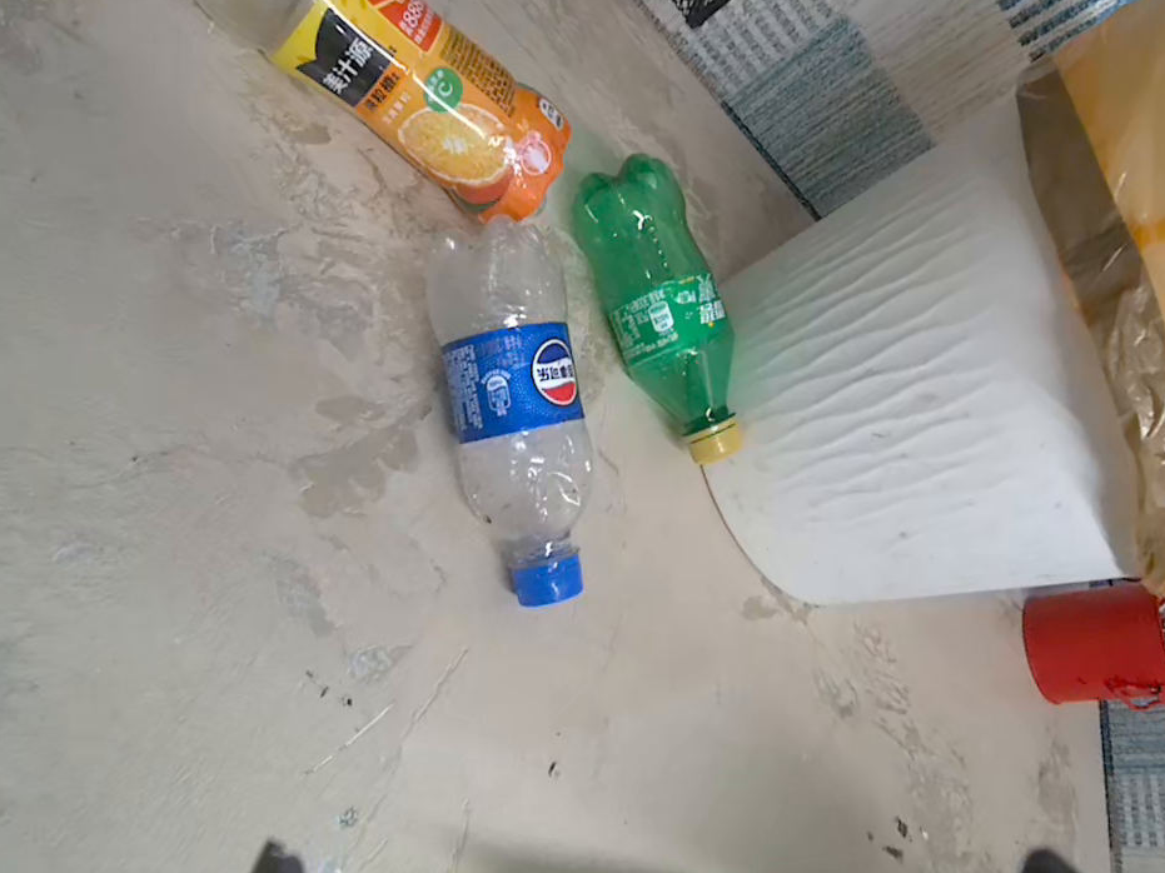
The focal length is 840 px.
Please work out how wide the soda bottle at (653, 274) is. Reply in plain English.
=> It measures about 0.059 m.
how far is it the white ribbed bin at (929, 468) to the soda bottle at (653, 274)
Reply in plain English.
=> ~0.169 m
